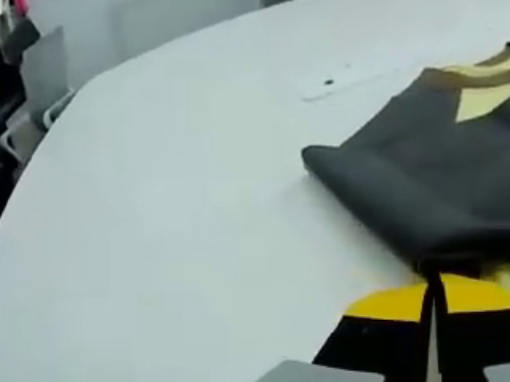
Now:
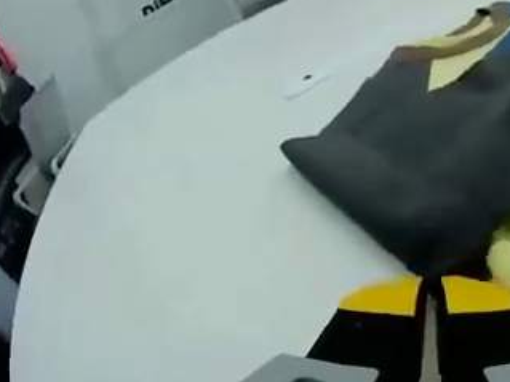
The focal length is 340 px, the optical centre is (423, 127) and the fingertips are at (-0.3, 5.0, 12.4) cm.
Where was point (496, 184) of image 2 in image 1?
out of view
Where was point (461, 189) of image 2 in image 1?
[489, 230]
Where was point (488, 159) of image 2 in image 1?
out of view
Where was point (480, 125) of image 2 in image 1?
out of view
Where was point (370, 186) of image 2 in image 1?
[398, 214]
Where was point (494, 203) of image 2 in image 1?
out of view
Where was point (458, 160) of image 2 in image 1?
[487, 197]
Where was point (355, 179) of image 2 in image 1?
[382, 204]
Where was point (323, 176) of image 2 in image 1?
[347, 194]
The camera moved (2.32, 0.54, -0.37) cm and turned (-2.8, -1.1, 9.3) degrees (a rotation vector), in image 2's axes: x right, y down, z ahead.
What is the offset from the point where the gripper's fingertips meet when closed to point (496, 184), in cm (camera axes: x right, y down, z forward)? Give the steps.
Match in image 1: out of view, so can't triangulate
Depth ≈ 15.8 cm
Right of the camera = (x − centre x) × depth / focal length = (496 − 423) × 15.8 / 340 = 3.4 cm
Down from the camera = (y − centre y) × depth / focal length = (184 − 127) × 15.8 / 340 = 2.6 cm
From the fingertips = (right, down, depth) − fingertips = (3.4, 2.6, 15.8) − (-0.3, 5.0, 12.4) = (3.7, -2.4, 3.4) cm
If I closed now, would that point be between the fingertips? no
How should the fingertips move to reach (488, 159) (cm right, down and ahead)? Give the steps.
Match in image 1: out of view, so can't triangulate
Depth ≈ 17.2 cm
Right of the camera = (x − centre x) × depth / focal length = (488 − 423) × 17.2 / 340 = 3.3 cm
Down from the camera = (y − centre y) × depth / focal length = (159 − 127) × 17.2 / 340 = 1.6 cm
From the fingertips = (right, down, depth) − fingertips = (3.3, 1.6, 17.2) − (-0.3, 5.0, 12.4) = (3.6, -3.4, 4.8) cm
If I closed now, would that point be between the fingertips? no
